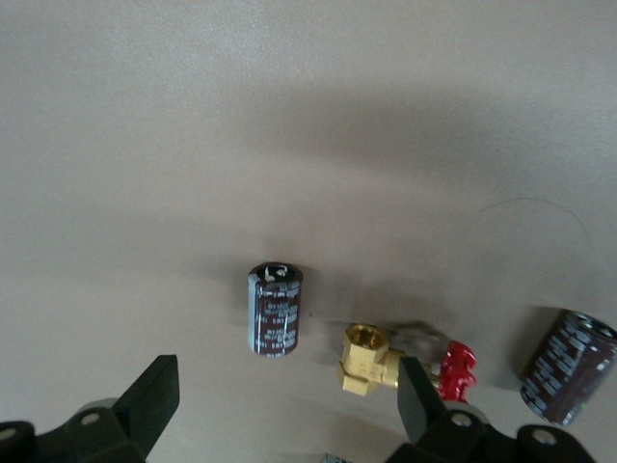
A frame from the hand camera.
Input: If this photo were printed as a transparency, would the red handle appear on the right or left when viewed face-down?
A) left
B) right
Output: A
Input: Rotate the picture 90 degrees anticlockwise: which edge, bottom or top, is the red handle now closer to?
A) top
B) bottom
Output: A
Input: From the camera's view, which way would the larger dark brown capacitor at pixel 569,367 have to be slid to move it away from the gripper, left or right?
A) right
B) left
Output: A
